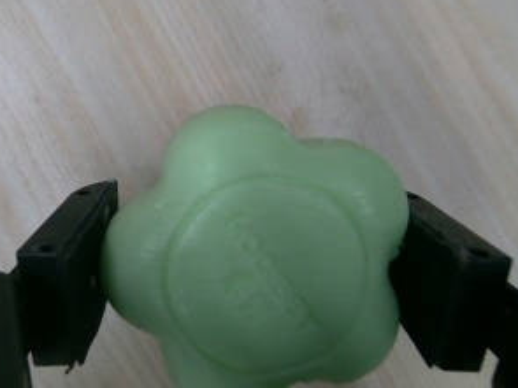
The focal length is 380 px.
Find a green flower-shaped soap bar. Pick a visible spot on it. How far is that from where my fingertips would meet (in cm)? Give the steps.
Where the fingertips would meet: at (233, 199), depth ≈ 11.2 cm
Green flower-shaped soap bar: at (251, 250), depth ≈ 5.9 cm
Forward = object depth - fingertip depth = 5.9 - 11.2 = -5.3 cm
Right of the fingertips ≈ -0.1 cm
Down from the fingertips ≈ 0.5 cm
Total distance = √(forward² + right² + down²) = √((-5.3)² + (-0.1)² + 0.5²) = 5.3 cm
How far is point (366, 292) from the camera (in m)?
0.06
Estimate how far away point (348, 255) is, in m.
0.06
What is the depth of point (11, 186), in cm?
11.5
